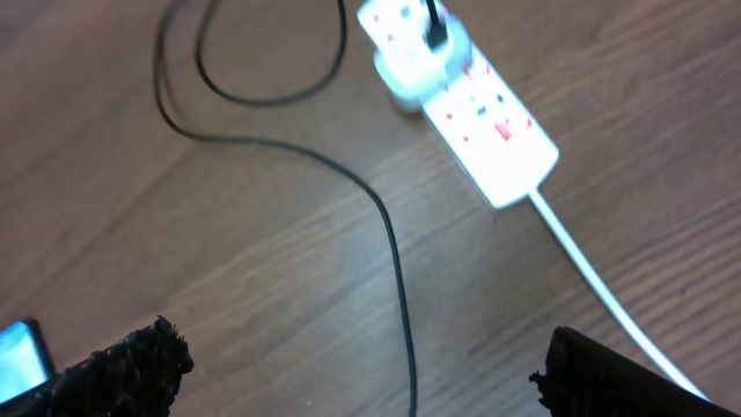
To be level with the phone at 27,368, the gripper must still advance 18.8 centimetres.
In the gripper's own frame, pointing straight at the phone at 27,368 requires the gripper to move down.
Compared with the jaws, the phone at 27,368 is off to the left.
